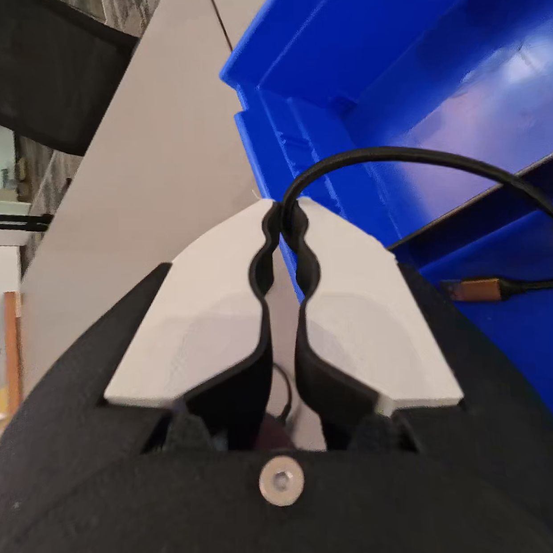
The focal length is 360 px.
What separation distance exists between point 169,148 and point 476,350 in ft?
1.60

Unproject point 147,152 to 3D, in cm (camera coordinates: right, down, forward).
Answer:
(-19.7, -19.4, 53.2)

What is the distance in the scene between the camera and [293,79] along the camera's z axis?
0.22 m

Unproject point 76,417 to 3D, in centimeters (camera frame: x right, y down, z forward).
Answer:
(-3.3, 2.3, 6.5)

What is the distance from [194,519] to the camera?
1.98 inches

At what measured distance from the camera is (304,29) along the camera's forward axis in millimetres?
191

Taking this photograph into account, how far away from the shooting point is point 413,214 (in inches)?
9.05

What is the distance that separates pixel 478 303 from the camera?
0.21m

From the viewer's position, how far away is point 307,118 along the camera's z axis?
235mm

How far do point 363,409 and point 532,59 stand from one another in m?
0.21

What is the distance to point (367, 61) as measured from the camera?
0.22 m

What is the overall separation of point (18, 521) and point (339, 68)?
252 millimetres

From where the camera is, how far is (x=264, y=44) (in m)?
0.19

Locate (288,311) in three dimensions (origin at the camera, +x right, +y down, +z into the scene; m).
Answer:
(0.011, 0.028, 0.335)

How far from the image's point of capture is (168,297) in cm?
8.6
